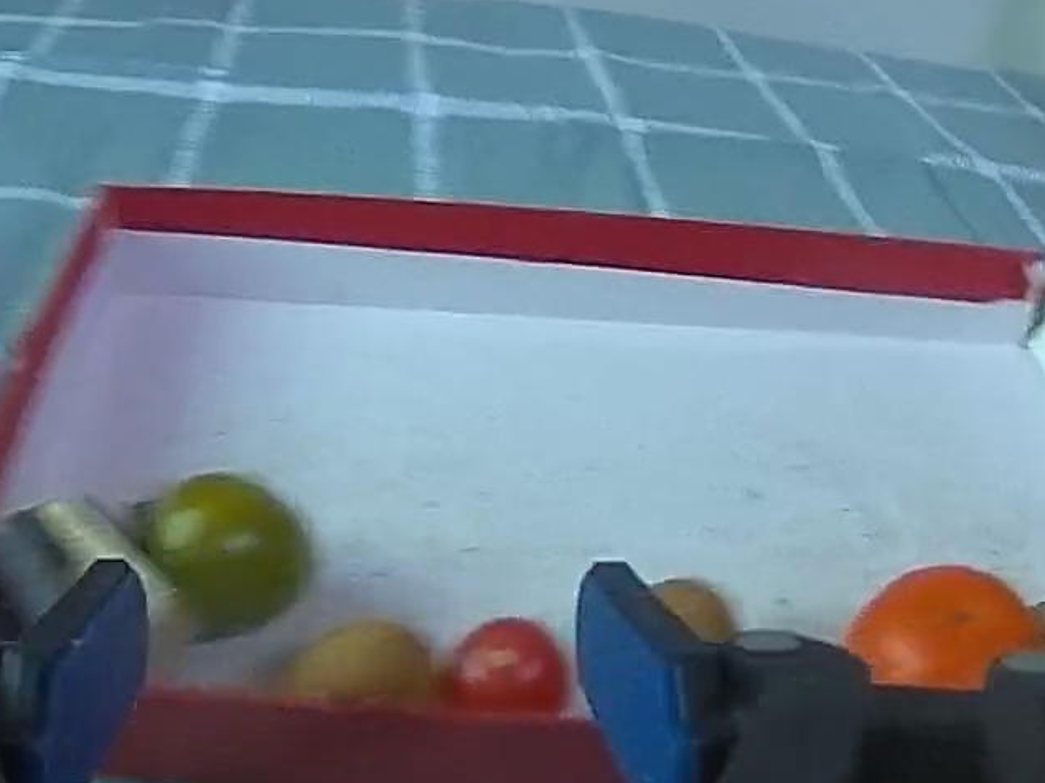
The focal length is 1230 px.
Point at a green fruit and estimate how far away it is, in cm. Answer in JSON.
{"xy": [229, 556], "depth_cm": 23.9}
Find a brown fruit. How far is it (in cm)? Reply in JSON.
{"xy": [361, 666], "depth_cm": 21.6}
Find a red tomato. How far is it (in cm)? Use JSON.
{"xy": [510, 666], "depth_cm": 22.0}
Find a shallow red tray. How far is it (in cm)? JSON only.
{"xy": [337, 754], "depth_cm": 20.7}
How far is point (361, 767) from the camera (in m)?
0.209
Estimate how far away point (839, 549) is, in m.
0.291
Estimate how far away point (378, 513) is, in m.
0.290
